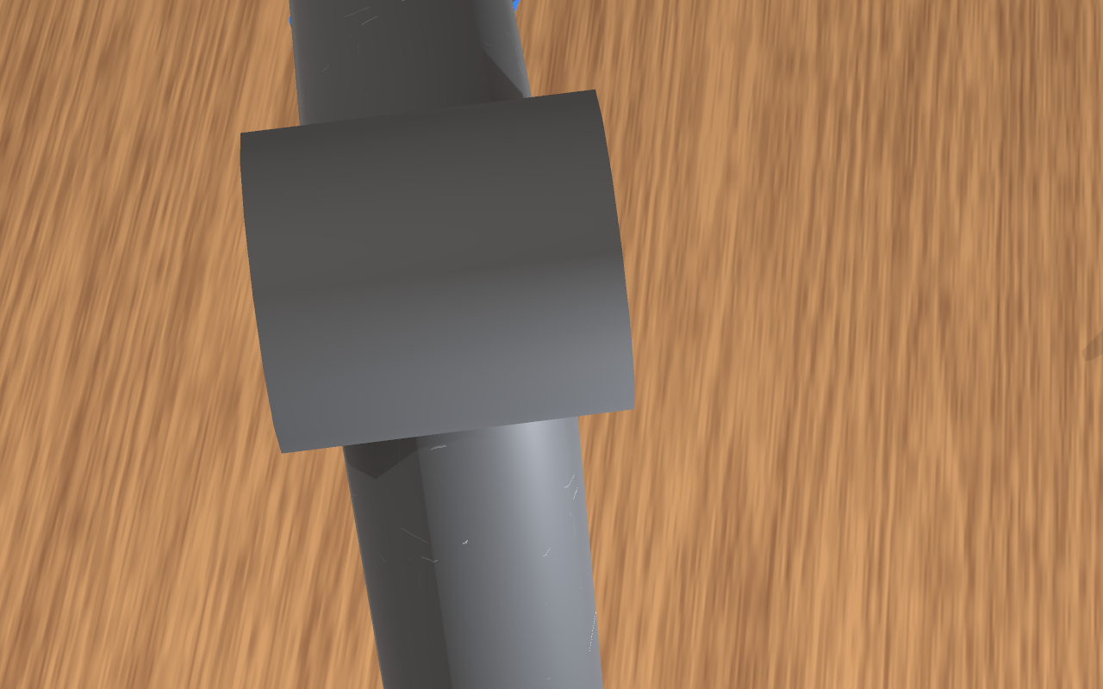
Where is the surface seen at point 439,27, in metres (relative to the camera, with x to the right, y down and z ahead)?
(-0.037, -0.106, 1.040)

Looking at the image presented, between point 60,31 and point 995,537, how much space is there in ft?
2.987

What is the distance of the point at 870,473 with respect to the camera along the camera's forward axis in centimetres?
229.5

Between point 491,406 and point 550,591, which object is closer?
point 491,406

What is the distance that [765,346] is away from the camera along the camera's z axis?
7.778ft

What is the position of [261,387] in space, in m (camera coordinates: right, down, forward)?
(-0.222, 0.033, 2.373)

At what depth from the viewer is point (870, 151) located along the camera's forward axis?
8.144 feet

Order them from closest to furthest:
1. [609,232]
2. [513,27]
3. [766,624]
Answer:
[609,232] < [513,27] < [766,624]

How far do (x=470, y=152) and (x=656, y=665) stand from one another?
1.287 metres

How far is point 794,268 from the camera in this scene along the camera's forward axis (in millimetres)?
2415

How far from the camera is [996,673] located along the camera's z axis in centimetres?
218.7

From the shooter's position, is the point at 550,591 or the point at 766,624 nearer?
the point at 550,591

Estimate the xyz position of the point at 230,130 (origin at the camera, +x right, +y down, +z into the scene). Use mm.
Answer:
(-262, -175, 2532)

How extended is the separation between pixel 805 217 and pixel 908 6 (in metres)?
0.242

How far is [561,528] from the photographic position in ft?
3.427

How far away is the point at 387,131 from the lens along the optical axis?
0.968 meters

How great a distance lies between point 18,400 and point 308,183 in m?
1.468

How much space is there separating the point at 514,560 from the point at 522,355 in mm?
109

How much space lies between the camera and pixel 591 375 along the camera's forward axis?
0.960 m

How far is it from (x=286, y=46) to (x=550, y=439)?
1.611 metres

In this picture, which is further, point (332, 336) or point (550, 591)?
point (550, 591)

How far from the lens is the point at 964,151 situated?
247.7cm

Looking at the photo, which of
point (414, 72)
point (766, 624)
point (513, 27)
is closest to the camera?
point (414, 72)
